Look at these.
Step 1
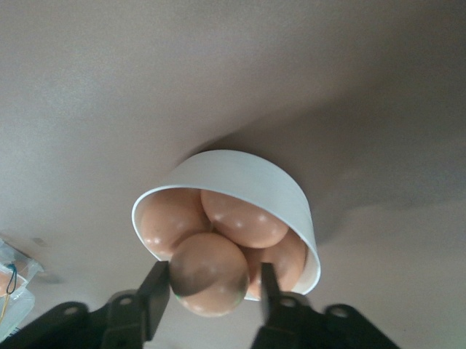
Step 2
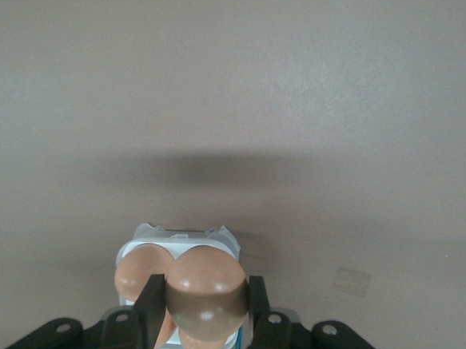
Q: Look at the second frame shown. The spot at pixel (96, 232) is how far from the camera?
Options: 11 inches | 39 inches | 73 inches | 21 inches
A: 11 inches
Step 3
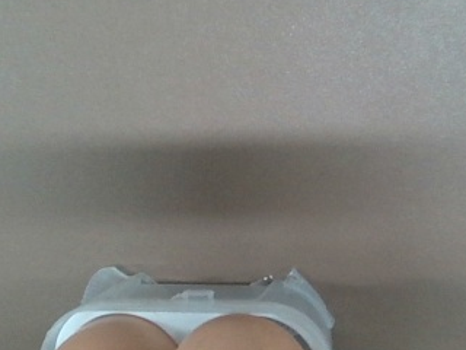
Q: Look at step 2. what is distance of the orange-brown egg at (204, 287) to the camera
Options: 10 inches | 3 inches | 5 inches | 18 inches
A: 5 inches
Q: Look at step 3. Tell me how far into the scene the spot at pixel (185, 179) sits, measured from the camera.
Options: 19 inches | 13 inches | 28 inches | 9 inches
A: 9 inches
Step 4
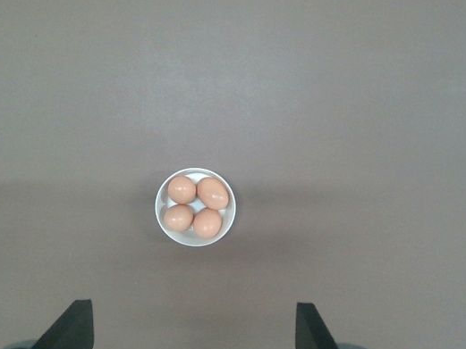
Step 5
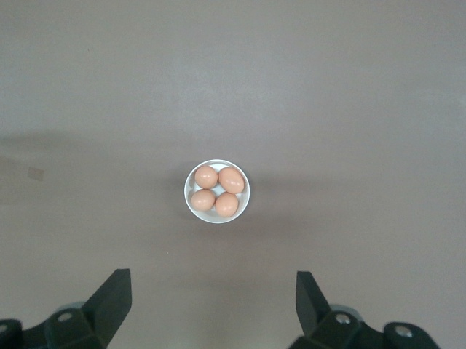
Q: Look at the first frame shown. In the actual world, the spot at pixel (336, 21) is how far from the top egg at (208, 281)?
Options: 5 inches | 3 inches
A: 5 inches
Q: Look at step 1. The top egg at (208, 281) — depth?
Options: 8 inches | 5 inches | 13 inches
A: 5 inches
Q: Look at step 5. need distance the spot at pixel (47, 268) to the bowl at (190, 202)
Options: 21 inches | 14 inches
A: 14 inches
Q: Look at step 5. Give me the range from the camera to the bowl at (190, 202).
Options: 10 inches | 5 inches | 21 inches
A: 21 inches
